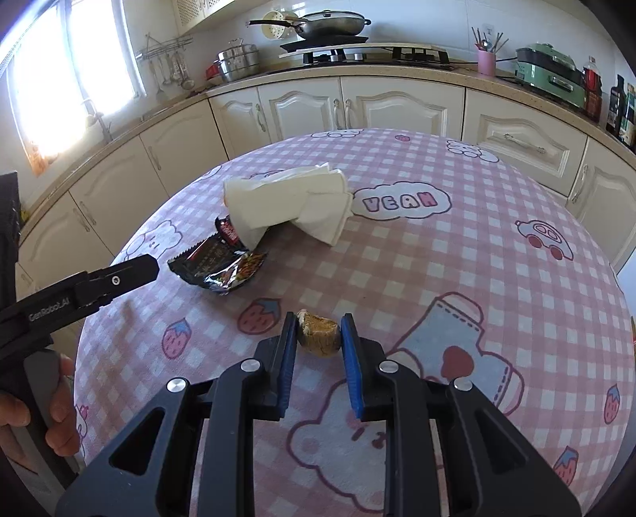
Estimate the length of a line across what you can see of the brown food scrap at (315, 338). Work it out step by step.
Actual size ≈ 1.8 cm
Opposite edges: (310, 352), (324, 317)
Apparent size = sqrt((324 - 310)^2 + (352 - 317)^2) = 38 px
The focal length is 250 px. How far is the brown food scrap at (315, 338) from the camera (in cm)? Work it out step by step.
Depth = focal length * actual size / apparent size = 250 * 1.8 / 38 = 11.8 cm
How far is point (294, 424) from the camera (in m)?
0.104
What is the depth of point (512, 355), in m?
0.102
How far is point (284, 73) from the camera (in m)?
0.726
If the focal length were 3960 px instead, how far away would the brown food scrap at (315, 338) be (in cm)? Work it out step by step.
Depth = focal length * actual size / apparent size = 3960 * 1.8 / 38 = 187.6 cm
